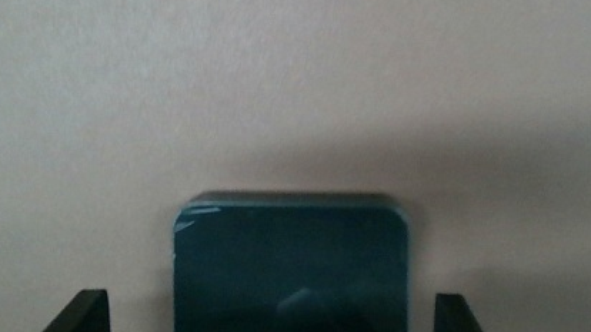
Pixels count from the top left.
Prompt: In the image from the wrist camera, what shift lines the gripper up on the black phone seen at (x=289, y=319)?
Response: 3 mm right, then 6 mm down

